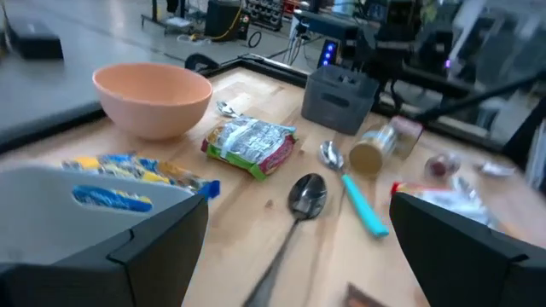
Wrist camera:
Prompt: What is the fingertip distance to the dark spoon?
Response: I estimate 23.4 cm.

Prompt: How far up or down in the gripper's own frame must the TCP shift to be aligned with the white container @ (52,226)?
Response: You'd move 6.7 cm down.

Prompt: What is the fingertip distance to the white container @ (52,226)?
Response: I estimate 21.1 cm.

